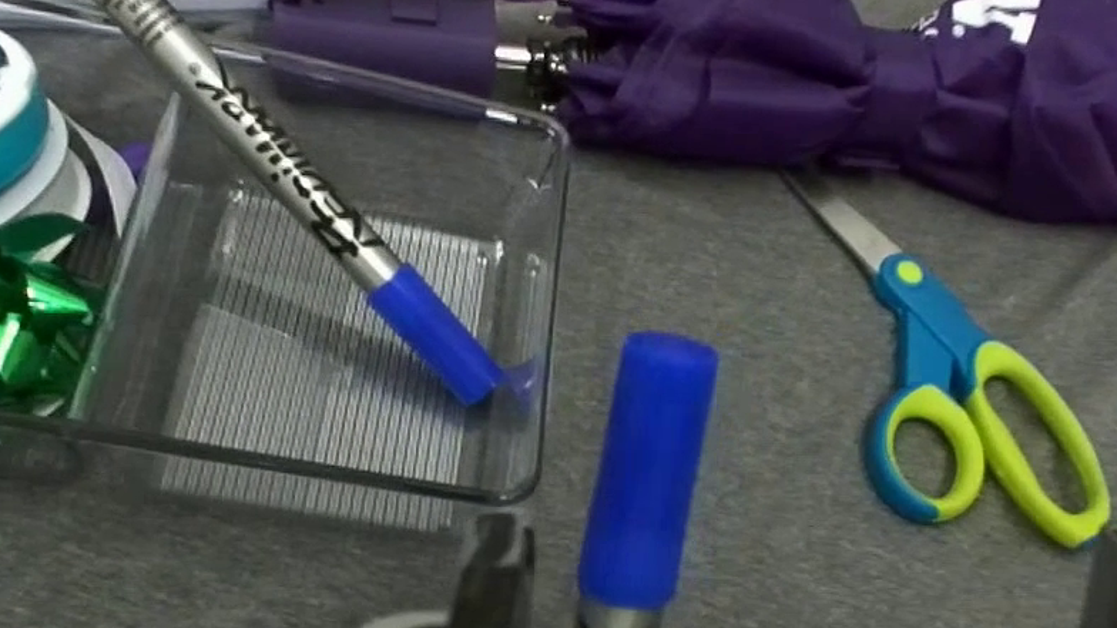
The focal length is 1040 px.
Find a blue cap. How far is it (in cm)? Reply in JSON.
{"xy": [660, 386], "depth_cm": 15.6}
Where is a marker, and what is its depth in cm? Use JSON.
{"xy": [470, 369], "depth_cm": 31.5}
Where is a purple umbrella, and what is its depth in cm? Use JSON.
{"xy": [1110, 91], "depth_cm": 39.2}
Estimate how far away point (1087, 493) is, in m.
0.375
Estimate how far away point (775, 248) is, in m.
0.394
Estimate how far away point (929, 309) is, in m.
0.391
